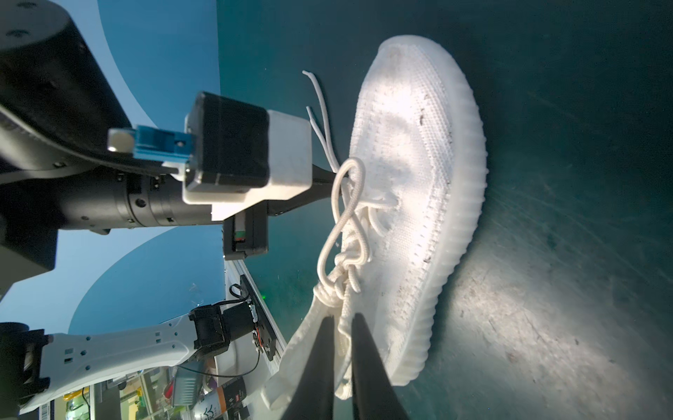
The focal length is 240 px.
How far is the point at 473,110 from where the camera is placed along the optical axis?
12.7cm

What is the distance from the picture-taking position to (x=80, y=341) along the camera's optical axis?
0.316m

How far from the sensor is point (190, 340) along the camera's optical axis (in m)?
0.417

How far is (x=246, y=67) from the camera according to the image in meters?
0.415

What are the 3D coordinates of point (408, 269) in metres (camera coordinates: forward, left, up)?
(0.152, -0.043, -0.046)

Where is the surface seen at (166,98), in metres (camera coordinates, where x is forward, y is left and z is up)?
(0.546, 0.403, 0.202)

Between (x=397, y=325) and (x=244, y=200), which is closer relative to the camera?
(x=244, y=200)

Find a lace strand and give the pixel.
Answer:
(341, 291)

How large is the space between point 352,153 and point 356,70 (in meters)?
0.085

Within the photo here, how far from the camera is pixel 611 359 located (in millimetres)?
107

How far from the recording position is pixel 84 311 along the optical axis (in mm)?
593

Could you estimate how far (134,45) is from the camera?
19.23 inches

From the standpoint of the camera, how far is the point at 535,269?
0.125 meters

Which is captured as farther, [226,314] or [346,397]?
[226,314]

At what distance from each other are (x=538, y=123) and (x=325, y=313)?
15.4 centimetres

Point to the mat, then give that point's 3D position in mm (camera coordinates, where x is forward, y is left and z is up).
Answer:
[528, 327], at (131, -103, -71)

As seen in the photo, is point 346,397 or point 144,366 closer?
point 346,397

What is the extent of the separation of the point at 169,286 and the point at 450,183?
0.841 m

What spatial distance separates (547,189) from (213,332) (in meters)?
0.550
